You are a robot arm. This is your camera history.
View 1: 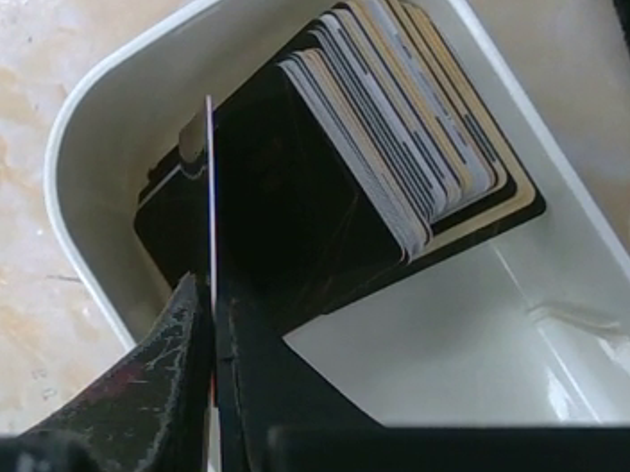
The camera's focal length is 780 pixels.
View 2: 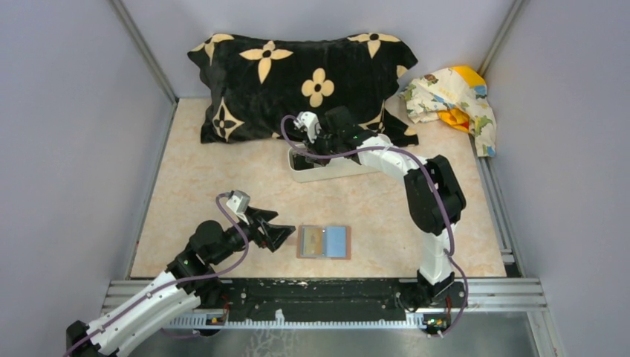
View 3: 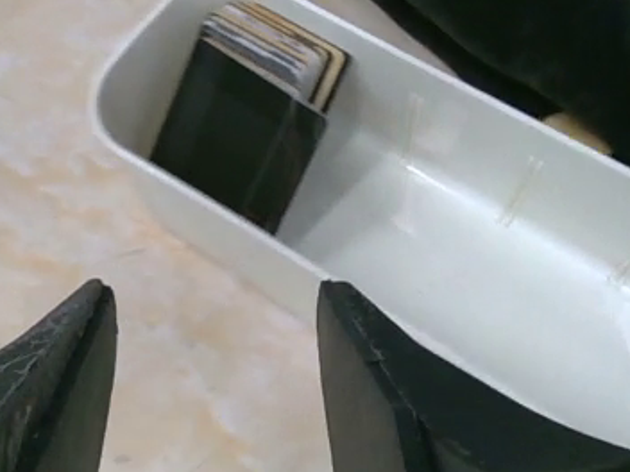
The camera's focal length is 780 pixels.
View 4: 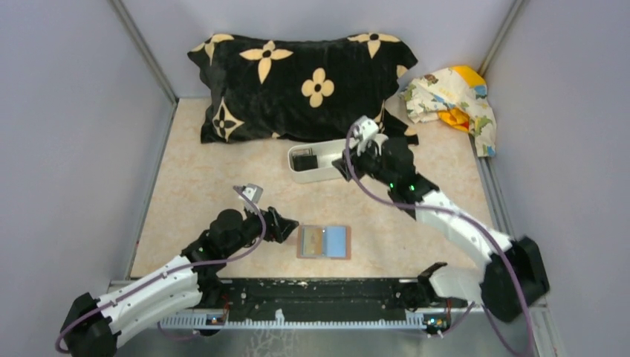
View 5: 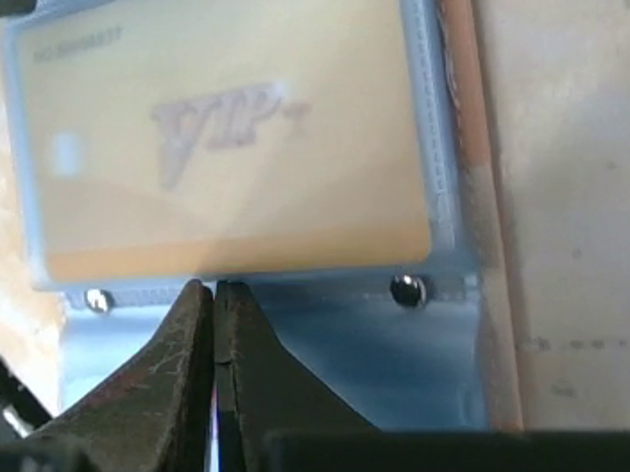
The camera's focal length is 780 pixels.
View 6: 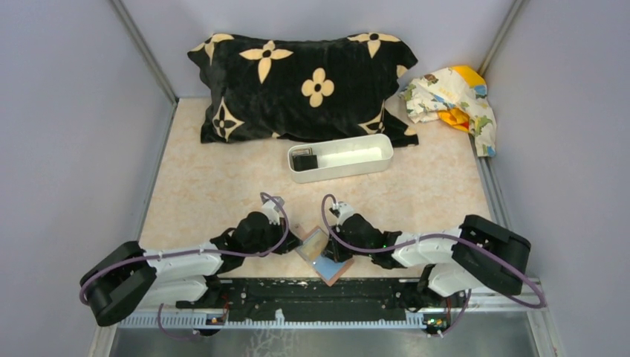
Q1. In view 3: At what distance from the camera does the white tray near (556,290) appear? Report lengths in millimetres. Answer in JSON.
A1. {"value_mm": 364}

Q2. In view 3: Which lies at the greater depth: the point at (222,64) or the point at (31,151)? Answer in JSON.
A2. {"value": "point at (31,151)"}

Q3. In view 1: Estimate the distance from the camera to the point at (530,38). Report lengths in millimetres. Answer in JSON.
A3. {"value_mm": 249}

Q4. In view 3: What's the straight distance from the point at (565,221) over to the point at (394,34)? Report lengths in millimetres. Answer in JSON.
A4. {"value_mm": 135}

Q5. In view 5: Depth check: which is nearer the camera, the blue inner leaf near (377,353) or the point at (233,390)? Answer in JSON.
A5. {"value": "point at (233,390)"}

